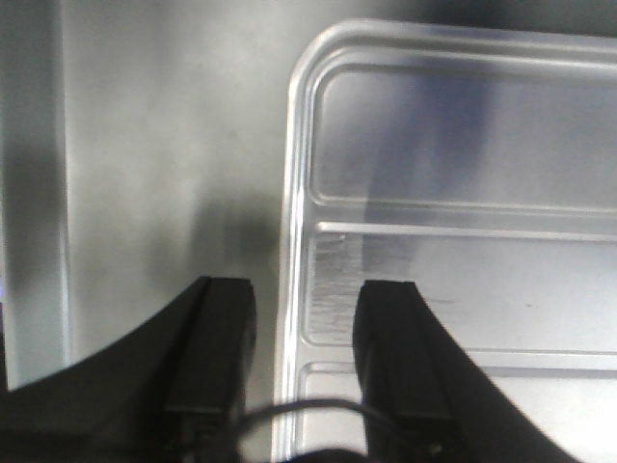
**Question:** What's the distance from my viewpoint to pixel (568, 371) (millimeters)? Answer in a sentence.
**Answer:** Relative to the camera, pixel (568, 371) sits at a depth of 155 mm.

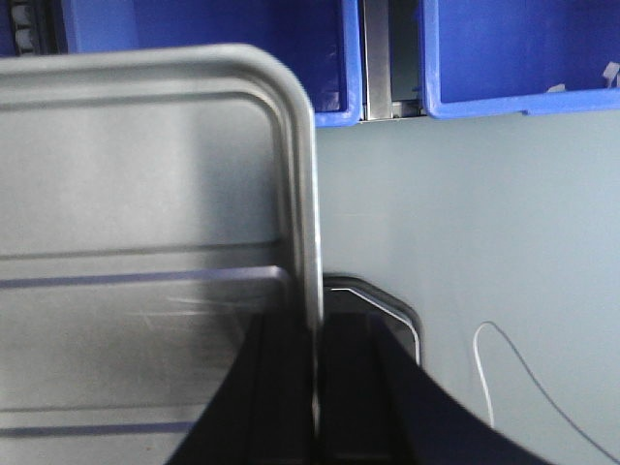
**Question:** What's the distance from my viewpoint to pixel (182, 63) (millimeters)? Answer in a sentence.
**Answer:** Relative to the camera, pixel (182, 63) sits at a depth of 111 mm.

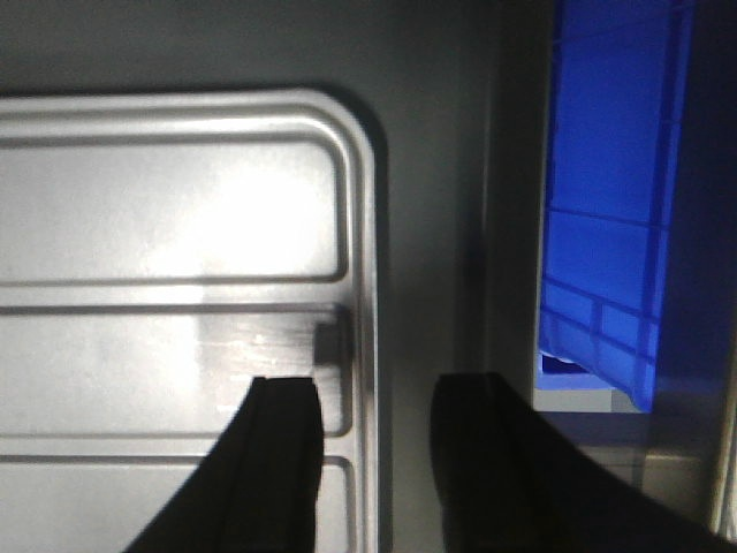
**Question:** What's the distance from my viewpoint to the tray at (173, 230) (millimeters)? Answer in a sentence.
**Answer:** Relative to the camera, the tray at (173, 230) sits at a depth of 144 mm.

